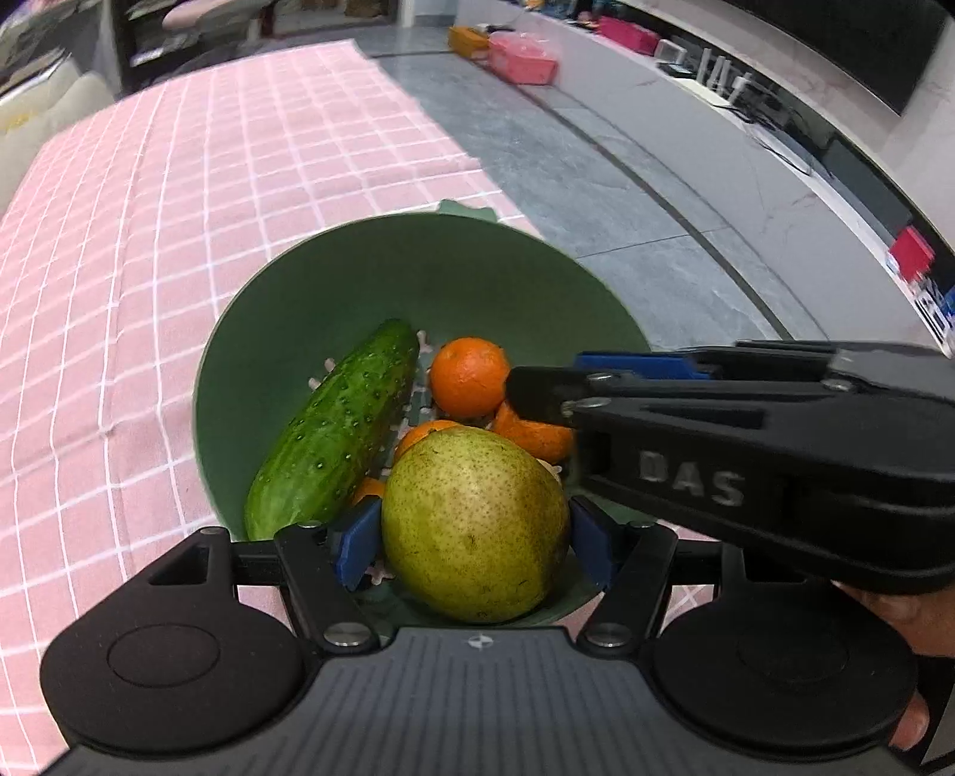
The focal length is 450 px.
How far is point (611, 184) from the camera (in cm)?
119.4
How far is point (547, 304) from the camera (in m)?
0.23
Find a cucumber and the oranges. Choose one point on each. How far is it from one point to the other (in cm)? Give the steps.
Cucumber: pixel (335, 430), depth ≈ 16.0 cm
Oranges: pixel (470, 376), depth ≈ 22.3 cm
Difference in the image plane ≈ 5.4 cm
Depth difference = 22.3 − 16.0 = 6.3 cm
Straight-line distance = √(difference in the image plane² + depth difference²) = √(5.4² + 6.3²) = 8.3 cm
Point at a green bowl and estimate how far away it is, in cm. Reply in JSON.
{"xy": [335, 287], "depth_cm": 21.8}
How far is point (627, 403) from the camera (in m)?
0.09
